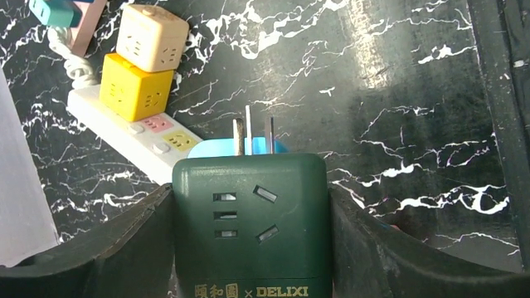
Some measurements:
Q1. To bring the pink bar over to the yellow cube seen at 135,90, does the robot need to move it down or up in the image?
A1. down

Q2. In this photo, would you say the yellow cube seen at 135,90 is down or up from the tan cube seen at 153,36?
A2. down

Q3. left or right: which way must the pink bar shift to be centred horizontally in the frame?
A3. right

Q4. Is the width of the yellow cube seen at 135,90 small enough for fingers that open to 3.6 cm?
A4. no

